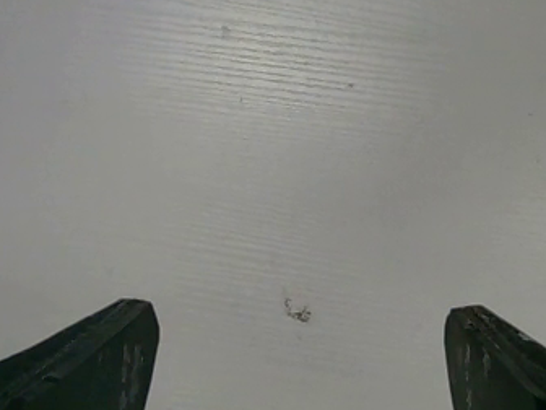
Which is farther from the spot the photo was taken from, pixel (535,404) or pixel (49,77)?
pixel (49,77)

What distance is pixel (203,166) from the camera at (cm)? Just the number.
35.3

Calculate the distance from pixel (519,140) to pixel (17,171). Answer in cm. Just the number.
27.7

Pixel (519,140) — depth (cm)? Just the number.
34.6

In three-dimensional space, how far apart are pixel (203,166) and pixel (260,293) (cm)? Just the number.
7.6

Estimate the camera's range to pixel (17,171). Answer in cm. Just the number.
35.9

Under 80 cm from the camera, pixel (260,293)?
yes

